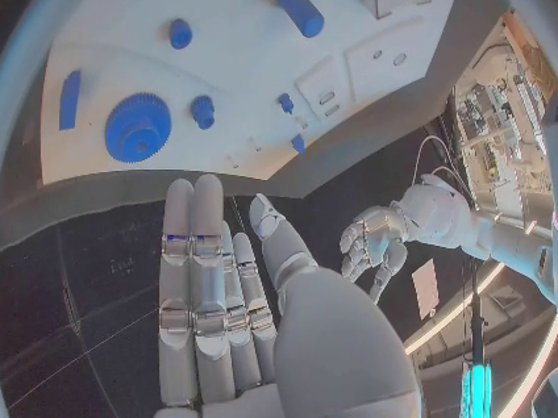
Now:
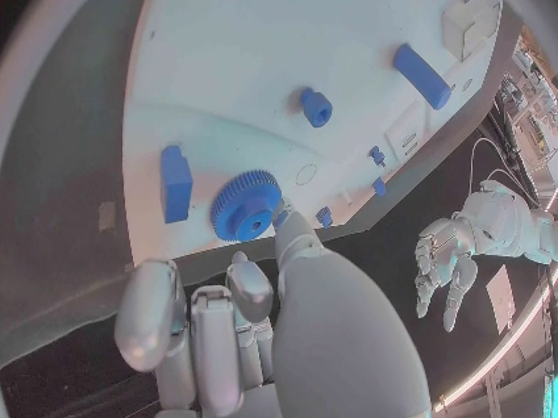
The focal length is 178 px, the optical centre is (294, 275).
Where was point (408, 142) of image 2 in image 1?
[326, 100]
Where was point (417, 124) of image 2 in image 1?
[335, 83]
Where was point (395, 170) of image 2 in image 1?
[319, 132]
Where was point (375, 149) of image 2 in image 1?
[285, 96]
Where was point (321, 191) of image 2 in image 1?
[223, 128]
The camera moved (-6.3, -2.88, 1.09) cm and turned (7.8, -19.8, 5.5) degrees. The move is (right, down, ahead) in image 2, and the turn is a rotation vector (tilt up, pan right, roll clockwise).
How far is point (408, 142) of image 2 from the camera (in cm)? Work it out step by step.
In image 1: (326, 100)
Lens distortion: too large to triangulate
Depth by eye: about 20.8 cm
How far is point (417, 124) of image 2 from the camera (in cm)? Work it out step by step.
In image 1: (335, 83)
Lens distortion: too large to triangulate
Depth by eye: about 17.6 cm
